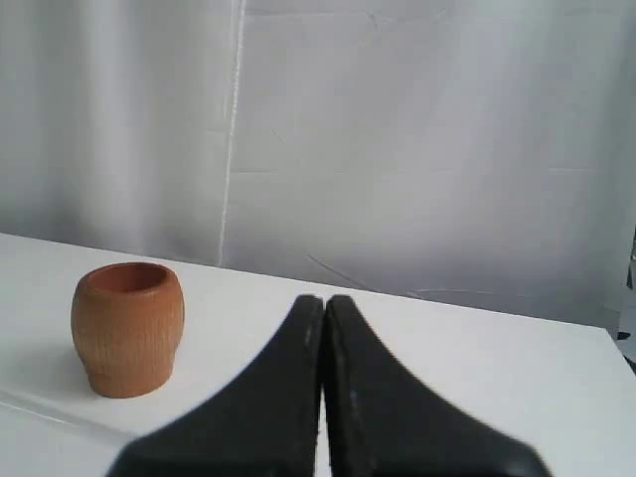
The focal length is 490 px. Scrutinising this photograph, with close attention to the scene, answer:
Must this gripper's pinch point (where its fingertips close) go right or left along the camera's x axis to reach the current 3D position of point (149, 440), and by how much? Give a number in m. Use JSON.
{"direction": "left", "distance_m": 0.021}

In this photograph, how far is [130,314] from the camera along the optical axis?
455 millimetres

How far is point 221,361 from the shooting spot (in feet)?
1.80

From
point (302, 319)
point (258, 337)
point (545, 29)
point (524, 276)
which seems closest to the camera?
point (302, 319)

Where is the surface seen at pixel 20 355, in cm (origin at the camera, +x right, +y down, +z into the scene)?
(-32.4, 14.9, 54.0)

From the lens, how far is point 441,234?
809 mm

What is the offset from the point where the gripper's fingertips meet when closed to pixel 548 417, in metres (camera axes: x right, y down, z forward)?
(0.227, 0.164, 0.370)

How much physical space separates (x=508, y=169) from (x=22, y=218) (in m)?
0.89

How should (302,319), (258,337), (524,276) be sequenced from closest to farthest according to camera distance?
1. (302,319)
2. (258,337)
3. (524,276)

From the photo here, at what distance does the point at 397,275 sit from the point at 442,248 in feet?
0.29

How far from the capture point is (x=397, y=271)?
0.84 metres

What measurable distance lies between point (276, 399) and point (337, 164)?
75.6 cm

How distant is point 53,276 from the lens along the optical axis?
2.429 feet

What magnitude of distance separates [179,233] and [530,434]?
657 millimetres

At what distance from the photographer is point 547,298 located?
79.7 centimetres

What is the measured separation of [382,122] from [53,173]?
2.000ft

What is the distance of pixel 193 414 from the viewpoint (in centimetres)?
6.6

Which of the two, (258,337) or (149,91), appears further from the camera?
(149,91)

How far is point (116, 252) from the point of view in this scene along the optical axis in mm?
852

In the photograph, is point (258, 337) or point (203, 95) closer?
point (258, 337)

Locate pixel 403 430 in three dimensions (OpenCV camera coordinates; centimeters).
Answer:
(1.1, 2.6, 6.1)

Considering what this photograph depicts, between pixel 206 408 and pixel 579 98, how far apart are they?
2.588 feet

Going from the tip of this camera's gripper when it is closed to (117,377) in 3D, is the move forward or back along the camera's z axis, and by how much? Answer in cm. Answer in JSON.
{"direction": "forward", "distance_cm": 35.1}

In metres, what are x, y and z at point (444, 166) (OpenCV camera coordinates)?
(0.203, -0.083, 0.781)

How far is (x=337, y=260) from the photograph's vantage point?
2.819 feet

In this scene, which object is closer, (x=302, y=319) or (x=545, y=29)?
(x=302, y=319)

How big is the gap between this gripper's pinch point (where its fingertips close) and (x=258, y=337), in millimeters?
500
